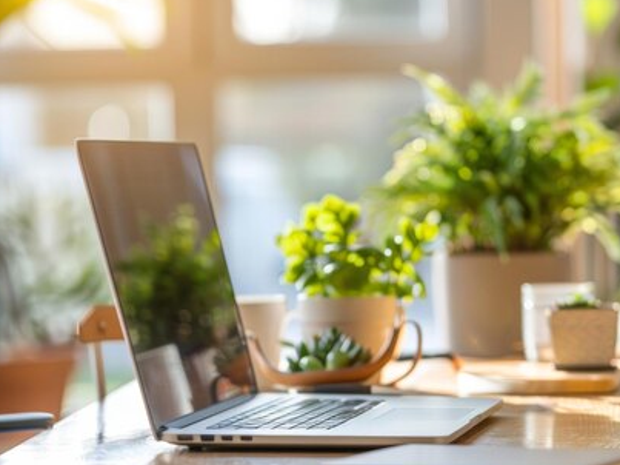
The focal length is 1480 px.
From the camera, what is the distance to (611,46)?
3.74 metres

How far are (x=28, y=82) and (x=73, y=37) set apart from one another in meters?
0.17

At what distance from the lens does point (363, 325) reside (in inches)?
75.2

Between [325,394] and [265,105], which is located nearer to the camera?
[325,394]

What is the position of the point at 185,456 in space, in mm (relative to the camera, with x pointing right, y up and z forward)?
(-110, -197, 1307)

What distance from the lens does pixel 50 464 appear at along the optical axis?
1272 mm

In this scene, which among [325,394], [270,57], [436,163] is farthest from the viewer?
[270,57]

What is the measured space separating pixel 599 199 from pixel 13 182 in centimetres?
216

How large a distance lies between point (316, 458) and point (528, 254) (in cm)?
94

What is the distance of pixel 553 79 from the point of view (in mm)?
4015

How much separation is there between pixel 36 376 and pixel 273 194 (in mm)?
848

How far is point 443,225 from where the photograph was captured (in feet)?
7.06

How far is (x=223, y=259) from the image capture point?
5.64 feet

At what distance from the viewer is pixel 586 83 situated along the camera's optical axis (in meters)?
3.55

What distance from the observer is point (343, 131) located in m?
3.96

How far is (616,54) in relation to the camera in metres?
3.74

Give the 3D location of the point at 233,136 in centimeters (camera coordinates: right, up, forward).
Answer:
(-21, 26, 396)

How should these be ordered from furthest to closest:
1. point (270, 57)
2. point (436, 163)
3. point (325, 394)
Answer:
1. point (270, 57)
2. point (436, 163)
3. point (325, 394)

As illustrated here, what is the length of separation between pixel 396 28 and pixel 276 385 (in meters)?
2.21

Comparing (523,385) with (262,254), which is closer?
(523,385)

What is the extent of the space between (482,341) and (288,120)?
1884mm

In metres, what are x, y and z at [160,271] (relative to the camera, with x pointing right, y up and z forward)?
(-0.15, -0.04, 1.51)

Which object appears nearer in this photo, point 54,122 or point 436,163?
point 436,163
